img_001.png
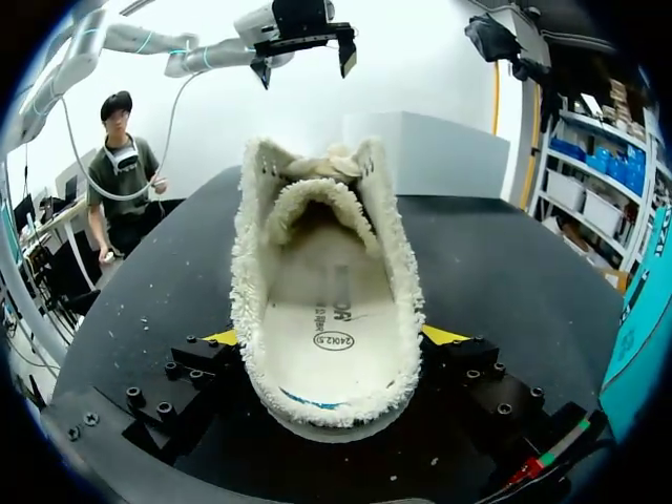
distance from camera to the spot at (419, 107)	132.3 cm
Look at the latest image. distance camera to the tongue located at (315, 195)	11.8 cm
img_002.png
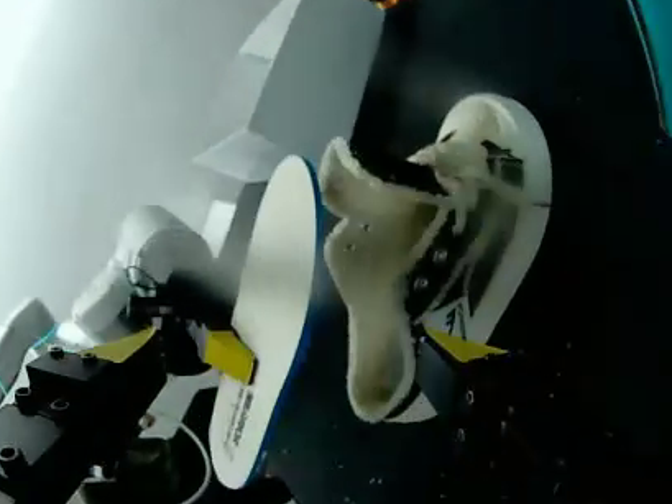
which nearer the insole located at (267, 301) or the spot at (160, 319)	the insole located at (267, 301)
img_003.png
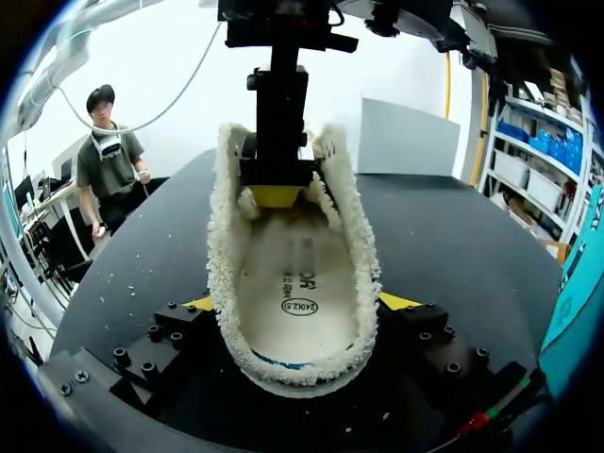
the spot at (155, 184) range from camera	102.4 cm
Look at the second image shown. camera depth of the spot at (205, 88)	141.3 cm
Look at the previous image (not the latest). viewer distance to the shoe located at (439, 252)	18.7 cm
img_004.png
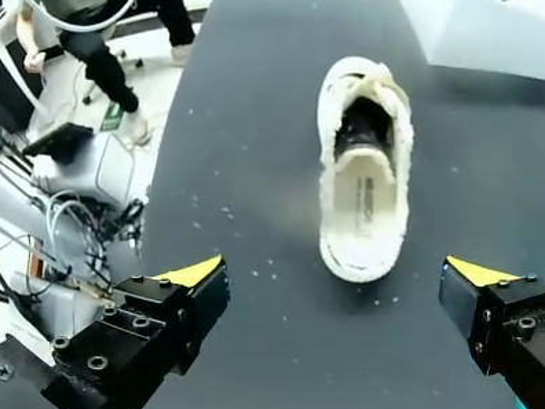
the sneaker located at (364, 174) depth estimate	28.0 cm
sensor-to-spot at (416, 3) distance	36.1 cm
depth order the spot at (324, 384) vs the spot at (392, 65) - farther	the spot at (392, 65)
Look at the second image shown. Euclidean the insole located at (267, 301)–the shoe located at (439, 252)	10.3 cm
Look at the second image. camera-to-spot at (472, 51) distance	30.0 cm
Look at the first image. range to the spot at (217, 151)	124.7 cm
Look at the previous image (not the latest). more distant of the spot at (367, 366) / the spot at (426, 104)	the spot at (426, 104)
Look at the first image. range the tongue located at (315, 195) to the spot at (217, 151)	153.2 cm
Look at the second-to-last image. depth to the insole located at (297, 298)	9.4 cm
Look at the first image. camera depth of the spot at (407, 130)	29.7 cm
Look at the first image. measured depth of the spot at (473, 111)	134.7 cm
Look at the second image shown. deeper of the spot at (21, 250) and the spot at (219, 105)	the spot at (21, 250)
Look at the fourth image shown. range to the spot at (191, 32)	126.1 cm
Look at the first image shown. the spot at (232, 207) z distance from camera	30.0 cm
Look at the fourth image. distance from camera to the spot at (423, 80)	35.3 cm
